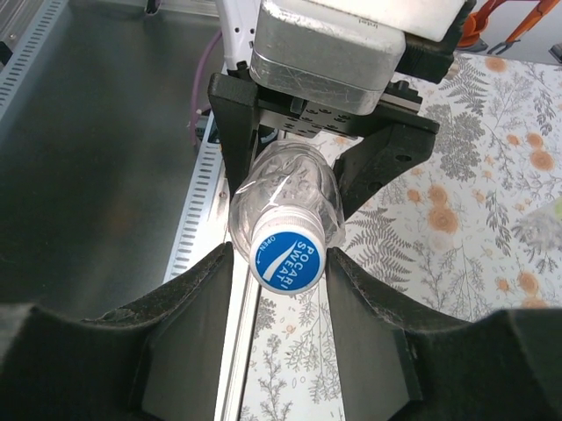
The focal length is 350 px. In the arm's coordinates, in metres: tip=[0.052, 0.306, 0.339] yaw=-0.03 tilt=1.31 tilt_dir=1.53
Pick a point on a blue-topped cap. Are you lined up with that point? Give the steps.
Blue-topped cap: pixel (288, 255)
Going straight down, the gripper lands at: (278, 253)
Offset right in the picture: about 0.003 m
Offset up in the picture: about -0.007 m
Picture right, in the arm's axes = (cos(yaw), sin(yaw)) = (cos(-0.03), sin(-0.03)) = (1.000, -0.030)
Picture up, in the arm's axes = (-sin(yaw), cos(yaw)) = (0.030, 1.000)
Move = offset right * picture right + offset up * picture up = 0.003 * (1.000, -0.030) + (-0.007) * (0.030, 1.000) = (0.003, -0.007) m
New position = tip + move = (0.052, 0.306) + (0.003, -0.007) = (0.055, 0.299) m
Distance to move = sqrt(0.003^2 + (-0.007)^2) = 0.008 m
Lined up (within 0.02 m)? 0.008 < 0.02, so yes
